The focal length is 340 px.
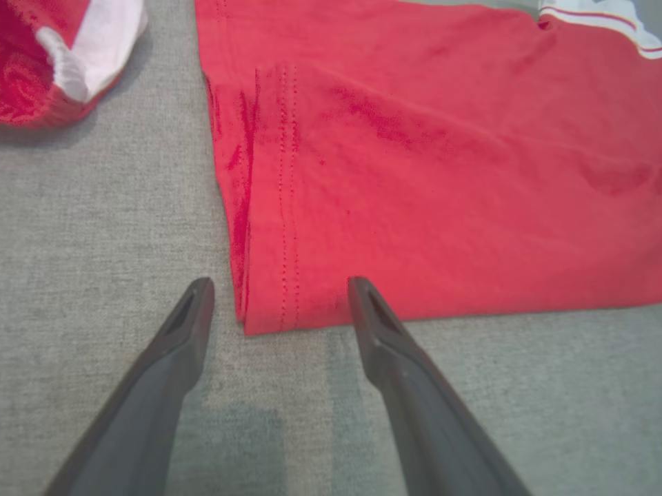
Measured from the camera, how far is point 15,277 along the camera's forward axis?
10.1 cm

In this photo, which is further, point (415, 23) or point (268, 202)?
point (415, 23)

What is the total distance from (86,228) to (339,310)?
9.9 cm

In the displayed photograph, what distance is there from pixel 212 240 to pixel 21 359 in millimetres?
73

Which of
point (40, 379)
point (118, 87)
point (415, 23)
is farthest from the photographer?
point (415, 23)

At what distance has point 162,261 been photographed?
11.8 centimetres

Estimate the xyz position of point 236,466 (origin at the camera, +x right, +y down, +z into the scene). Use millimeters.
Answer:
(-30, 69, 100)

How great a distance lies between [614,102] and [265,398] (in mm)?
291

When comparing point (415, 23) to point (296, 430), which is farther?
point (415, 23)

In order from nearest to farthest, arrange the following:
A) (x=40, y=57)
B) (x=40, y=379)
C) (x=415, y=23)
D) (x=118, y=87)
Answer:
(x=40, y=379)
(x=40, y=57)
(x=118, y=87)
(x=415, y=23)

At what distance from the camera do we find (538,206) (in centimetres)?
17.2

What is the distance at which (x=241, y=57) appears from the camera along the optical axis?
0.170 m

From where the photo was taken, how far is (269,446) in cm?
10.5

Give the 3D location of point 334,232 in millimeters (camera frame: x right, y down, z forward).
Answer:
(1, -6, 137)

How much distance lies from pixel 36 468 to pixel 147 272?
0.222 feet

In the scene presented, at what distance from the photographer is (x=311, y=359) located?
0.120 metres

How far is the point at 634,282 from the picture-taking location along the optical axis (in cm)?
17.3

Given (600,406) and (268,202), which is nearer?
(268,202)

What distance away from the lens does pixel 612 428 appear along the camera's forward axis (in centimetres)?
15.0

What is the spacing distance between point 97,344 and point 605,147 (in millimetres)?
273

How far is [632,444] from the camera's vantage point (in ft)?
0.497

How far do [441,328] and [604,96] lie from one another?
21.9cm

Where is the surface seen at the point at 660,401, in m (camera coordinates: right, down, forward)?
(0.153, 0.071, 0.164)
